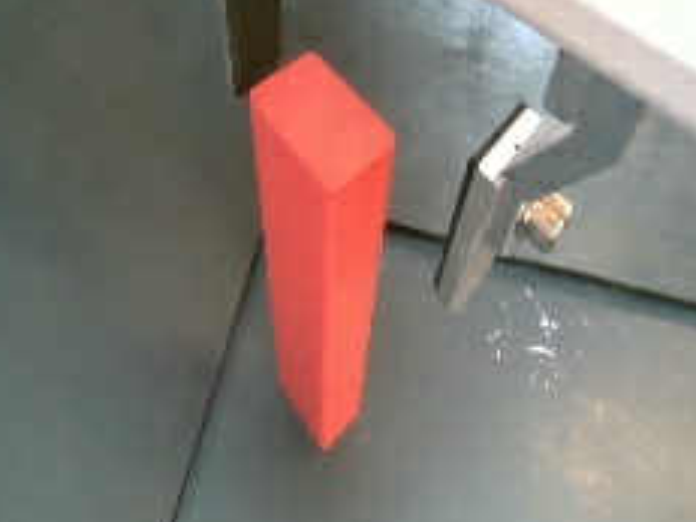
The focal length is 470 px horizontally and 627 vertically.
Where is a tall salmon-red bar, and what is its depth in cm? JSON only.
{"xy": [326, 158], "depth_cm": 13.1}
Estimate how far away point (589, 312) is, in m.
0.28
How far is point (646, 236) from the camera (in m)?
0.27
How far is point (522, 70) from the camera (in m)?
0.28
